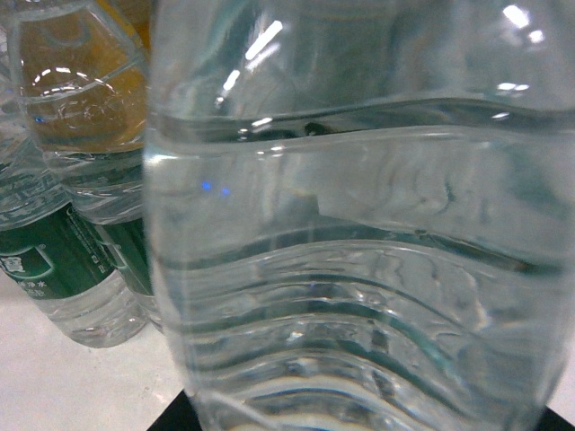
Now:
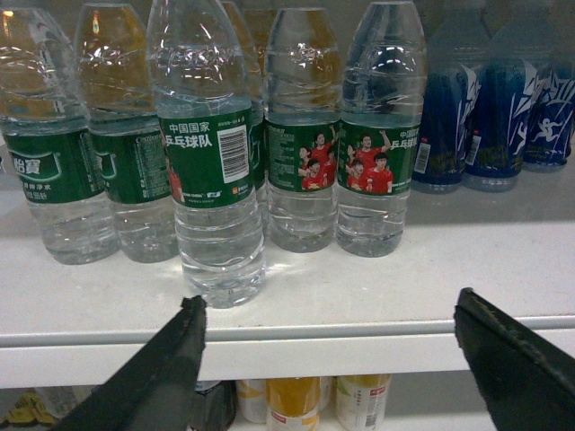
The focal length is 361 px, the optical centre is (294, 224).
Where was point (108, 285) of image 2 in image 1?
[146, 387]
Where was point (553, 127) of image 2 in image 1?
out of view
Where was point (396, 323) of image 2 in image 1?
out of view
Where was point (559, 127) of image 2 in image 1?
out of view
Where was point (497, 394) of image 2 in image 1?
on the gripper
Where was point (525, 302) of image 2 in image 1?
out of view
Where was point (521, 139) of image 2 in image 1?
out of view
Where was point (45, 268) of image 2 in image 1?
[69, 356]
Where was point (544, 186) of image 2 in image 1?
out of view
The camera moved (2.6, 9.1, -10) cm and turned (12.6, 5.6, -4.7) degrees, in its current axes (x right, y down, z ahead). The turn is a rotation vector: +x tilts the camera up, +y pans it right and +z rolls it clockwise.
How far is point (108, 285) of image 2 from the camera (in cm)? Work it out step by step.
In image 1: (146, 387)
Lens distortion: small
Without the rotation = (146, 387) rotated by (-12.6, -5.6, 4.7) degrees = (59, 490)
Shift in y = 490 - 285 = 205 px
Pixels from centre = 490 - 224 = 266 px
Depth = (focal length * move down - pixels from centre * move ahead) / shift = (361 * 9.1 - 266 * (-10)) / 205 = (3285.1 - (-2660)) / 205 = 5945.1 / 205 = 29.0 cm
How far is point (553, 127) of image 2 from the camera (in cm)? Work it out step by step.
In image 1: out of view, so can't triangulate
Estimated depth: about 46.5 cm
